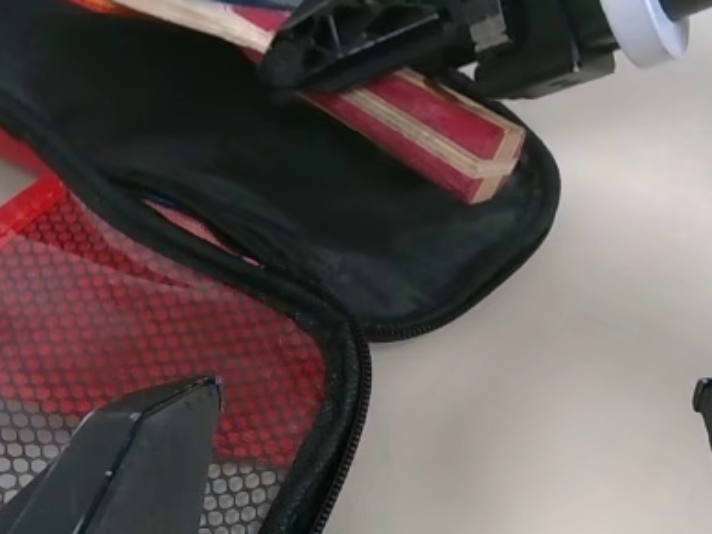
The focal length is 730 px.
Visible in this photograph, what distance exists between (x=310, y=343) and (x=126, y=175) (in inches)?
3.30

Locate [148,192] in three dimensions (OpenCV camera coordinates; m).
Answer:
(-0.065, -0.023, 0.236)

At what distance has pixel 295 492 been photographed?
0.569 feet

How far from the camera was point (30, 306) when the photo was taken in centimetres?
20.2

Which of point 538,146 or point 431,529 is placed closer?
point 431,529

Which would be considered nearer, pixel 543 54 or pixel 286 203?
pixel 543 54

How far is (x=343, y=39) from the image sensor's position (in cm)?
19.8

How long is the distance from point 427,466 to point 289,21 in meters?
0.128

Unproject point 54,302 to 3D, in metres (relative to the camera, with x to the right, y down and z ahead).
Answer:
(-0.083, 0.010, 0.204)

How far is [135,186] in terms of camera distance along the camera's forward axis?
236 millimetres

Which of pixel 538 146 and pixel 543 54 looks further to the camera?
pixel 538 146

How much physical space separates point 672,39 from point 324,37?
0.088 m

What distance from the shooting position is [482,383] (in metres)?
0.215

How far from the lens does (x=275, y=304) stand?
212 millimetres

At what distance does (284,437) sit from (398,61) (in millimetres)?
102

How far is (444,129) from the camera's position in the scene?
201 mm

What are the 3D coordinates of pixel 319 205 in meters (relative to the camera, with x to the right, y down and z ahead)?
(-0.012, -0.020, 0.245)

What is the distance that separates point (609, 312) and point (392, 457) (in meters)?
0.093

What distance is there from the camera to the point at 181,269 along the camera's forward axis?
8.58 inches

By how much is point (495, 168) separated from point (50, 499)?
15.6 centimetres

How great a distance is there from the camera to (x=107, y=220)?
0.732 feet
